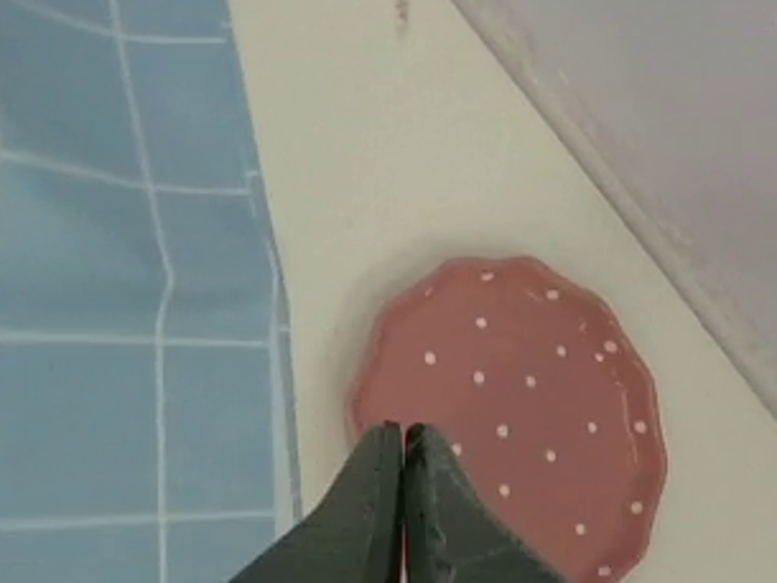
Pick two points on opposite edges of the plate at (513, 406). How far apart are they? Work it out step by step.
Actual size ~ 19.1 cm
Edges: (385, 304), (661, 492)
Apparent size = sqrt((661 - 385)**2 + (492 - 304)**2) = 334 px
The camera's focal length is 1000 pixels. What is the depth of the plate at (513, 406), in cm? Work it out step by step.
Depth = focal length * actual size / apparent size = 1000 * 19.1 / 334 = 57.2 cm
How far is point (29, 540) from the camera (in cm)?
41.9
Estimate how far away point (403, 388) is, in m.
0.511
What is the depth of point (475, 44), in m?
0.593
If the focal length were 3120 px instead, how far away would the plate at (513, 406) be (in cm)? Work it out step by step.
Depth = focal length * actual size / apparent size = 3120 * 19.1 / 334 = 178.4 cm
